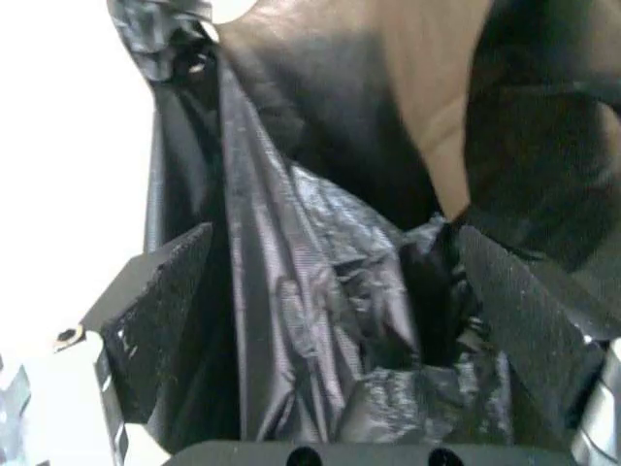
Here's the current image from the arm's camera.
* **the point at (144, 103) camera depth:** 221 mm.
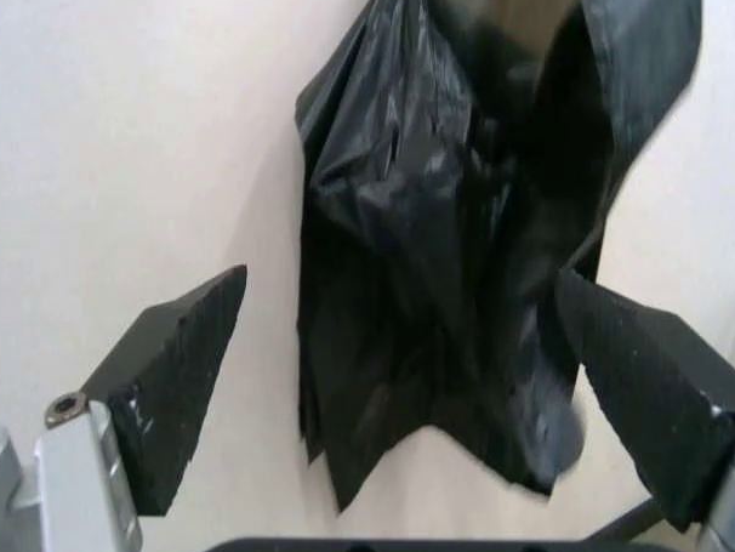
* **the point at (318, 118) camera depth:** 341 mm.
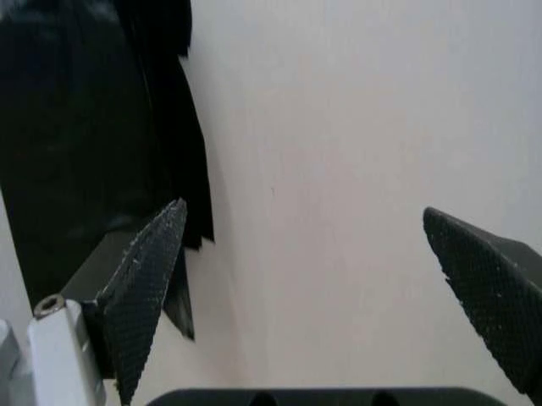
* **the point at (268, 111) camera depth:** 418 mm.
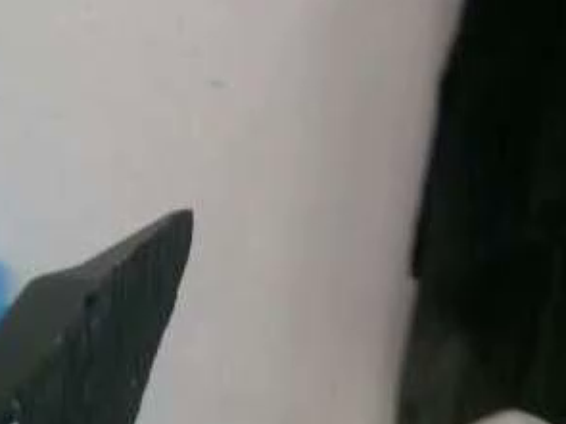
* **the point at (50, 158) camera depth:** 461 mm.
